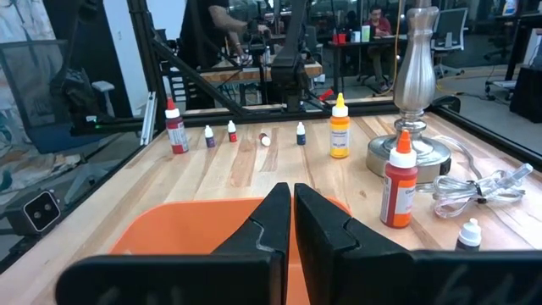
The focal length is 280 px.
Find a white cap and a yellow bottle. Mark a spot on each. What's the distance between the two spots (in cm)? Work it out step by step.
White cap: pixel (469, 238), depth ≈ 26.9 cm
Yellow bottle: pixel (340, 113), depth ≈ 48.9 cm
Gap in the image plane ≈ 17.0 cm
Depth gap = 48.9 - 26.9 = 22.0 cm
Straight-line distance = √(gap in the image plane² + depth gap²) = √(17.0² + 22.0²) = 27.8 cm
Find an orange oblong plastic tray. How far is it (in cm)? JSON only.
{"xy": [170, 231], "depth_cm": 27.9}
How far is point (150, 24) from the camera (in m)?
0.67
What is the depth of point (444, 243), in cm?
30.7
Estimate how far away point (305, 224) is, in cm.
8.9
